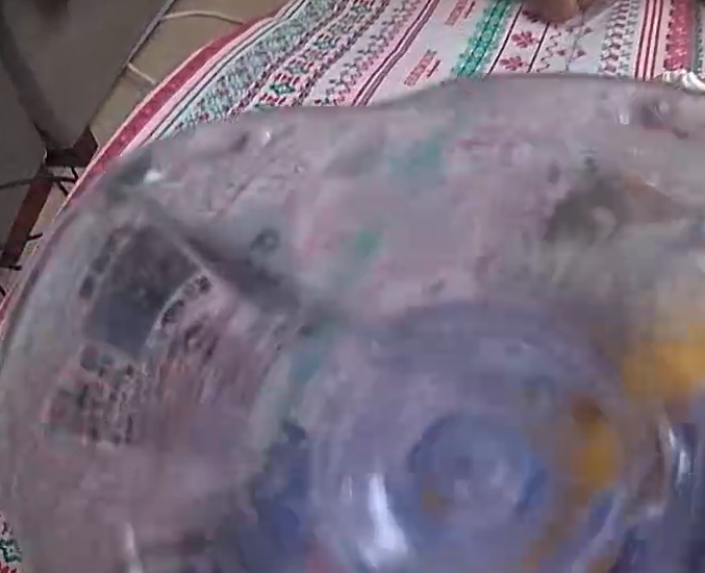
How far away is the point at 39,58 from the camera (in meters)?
0.58

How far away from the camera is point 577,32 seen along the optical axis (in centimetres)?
36.8

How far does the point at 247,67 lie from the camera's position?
371 mm

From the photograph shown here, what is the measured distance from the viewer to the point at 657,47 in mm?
350

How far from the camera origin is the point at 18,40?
542 millimetres

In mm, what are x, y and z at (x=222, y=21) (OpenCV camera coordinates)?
(-199, -370, 849)

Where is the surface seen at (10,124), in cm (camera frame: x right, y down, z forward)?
(-36.3, -16.1, 58.5)

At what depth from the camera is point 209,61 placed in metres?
0.38

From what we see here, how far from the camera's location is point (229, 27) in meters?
0.84

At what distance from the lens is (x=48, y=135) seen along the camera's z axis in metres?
0.66

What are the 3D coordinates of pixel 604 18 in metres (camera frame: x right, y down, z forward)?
(0.159, -0.179, 0.372)

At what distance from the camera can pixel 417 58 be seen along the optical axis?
365mm
